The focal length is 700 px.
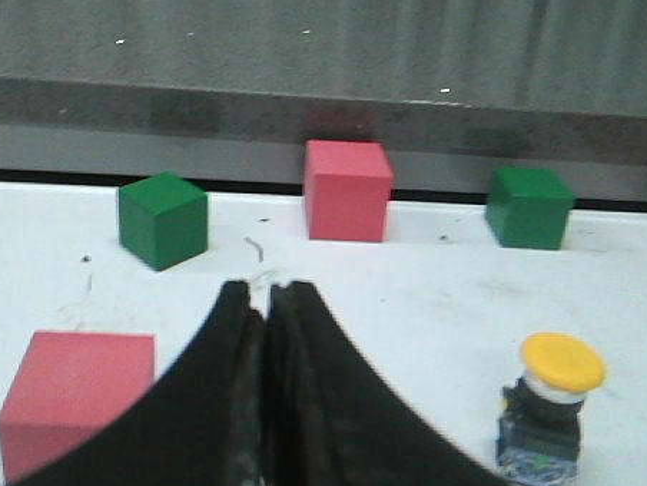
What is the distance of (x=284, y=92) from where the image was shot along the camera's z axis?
0.561 meters

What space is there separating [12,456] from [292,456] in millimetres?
259

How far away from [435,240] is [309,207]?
105 mm

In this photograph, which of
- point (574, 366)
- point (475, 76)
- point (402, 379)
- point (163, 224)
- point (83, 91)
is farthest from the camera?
point (475, 76)

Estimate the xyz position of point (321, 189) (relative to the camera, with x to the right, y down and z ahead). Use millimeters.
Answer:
(-2, -40, 530)

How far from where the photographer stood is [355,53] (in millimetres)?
669

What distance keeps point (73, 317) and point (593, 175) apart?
1.451 feet

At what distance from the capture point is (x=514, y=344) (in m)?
0.478

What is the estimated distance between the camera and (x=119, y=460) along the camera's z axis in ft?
0.221

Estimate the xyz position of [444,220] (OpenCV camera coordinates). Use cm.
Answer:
(10.2, -2.0, 60.2)

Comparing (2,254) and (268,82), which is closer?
(2,254)

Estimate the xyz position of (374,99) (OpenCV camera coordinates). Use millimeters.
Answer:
(42, -117, 569)

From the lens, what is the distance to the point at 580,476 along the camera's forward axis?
15.43 inches

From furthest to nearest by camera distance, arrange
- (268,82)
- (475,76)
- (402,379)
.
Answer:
(475,76)
(268,82)
(402,379)

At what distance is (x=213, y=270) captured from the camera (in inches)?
19.93

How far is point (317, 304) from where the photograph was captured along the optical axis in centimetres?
11.3

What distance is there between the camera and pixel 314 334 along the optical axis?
0.102m

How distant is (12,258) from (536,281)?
0.380 meters

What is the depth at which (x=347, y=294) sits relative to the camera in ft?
1.644

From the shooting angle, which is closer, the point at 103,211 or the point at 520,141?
the point at 103,211

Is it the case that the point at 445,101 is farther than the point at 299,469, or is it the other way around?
the point at 445,101

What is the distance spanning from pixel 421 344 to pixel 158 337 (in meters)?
0.168
